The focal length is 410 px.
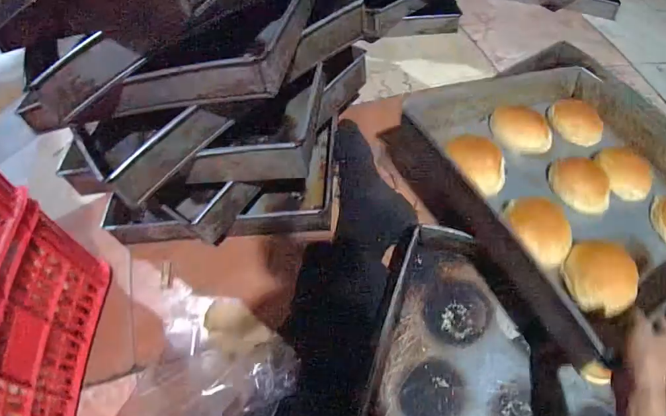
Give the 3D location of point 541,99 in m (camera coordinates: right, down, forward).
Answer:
(0.343, -0.200, 0.623)

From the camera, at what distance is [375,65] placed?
85.5cm

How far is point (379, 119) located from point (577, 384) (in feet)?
1.851

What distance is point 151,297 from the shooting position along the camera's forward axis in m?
0.615

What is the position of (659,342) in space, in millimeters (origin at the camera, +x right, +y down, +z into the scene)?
(298, 111, 275)

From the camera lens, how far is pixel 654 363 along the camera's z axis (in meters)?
0.255

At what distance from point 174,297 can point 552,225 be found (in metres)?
0.553

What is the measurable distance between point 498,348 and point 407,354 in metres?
0.123

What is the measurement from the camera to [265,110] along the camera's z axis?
1.910ft

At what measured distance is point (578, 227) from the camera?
1.573ft

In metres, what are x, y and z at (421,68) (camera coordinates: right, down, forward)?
(0.181, -0.307, 0.845)

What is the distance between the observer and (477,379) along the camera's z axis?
0.467 meters

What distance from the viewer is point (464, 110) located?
60.1 centimetres

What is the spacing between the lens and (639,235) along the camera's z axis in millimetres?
469

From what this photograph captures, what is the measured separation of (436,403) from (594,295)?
0.784 ft

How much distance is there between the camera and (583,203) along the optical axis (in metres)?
0.493
